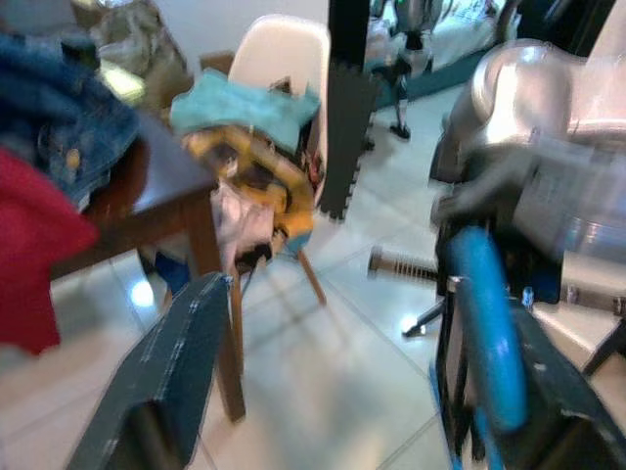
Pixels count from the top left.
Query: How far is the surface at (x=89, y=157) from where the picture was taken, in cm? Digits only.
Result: 46.6
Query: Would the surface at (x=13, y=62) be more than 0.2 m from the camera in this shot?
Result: Yes
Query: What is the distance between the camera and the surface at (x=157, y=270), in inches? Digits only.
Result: 32.4
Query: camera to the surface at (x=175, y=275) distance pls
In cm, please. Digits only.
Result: 81.0
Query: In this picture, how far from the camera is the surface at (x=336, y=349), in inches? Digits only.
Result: 44.0
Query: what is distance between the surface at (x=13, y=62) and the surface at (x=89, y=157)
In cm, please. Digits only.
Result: 12.2
